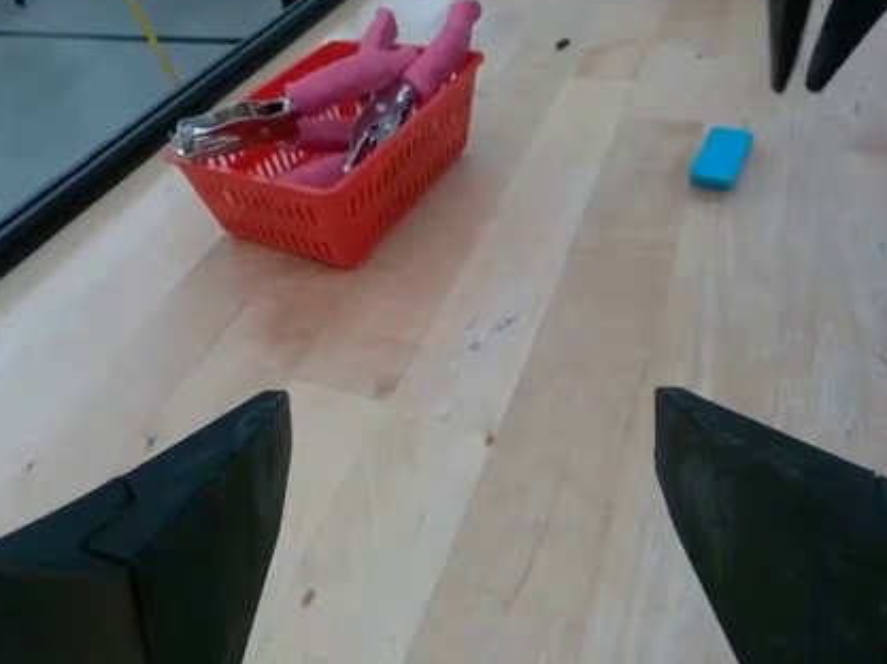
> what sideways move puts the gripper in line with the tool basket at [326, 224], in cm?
4.6 cm left, more or less.
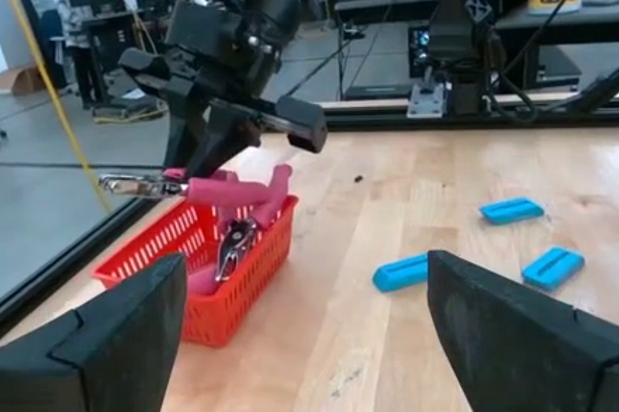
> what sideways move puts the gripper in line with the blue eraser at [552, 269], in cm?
20.7 cm right, more or less.
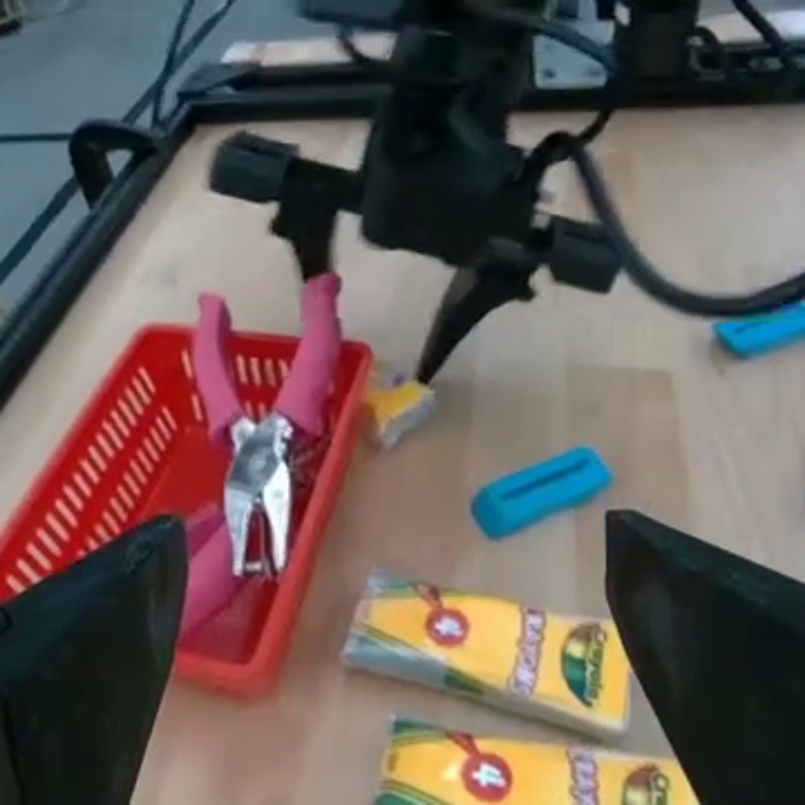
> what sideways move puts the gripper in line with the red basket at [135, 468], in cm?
9.5 cm left, more or less.
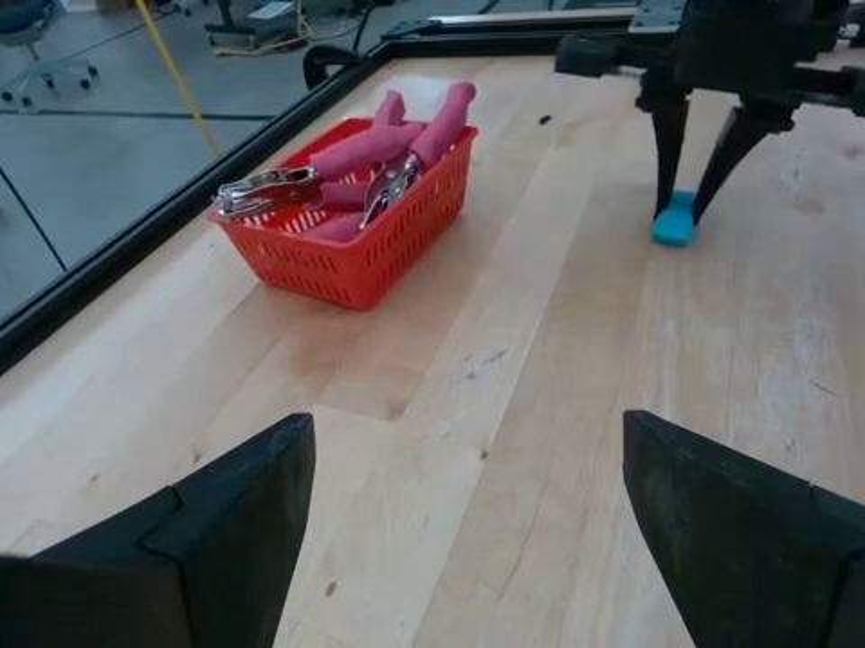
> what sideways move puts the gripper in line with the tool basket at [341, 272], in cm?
4.8 cm left, more or less.
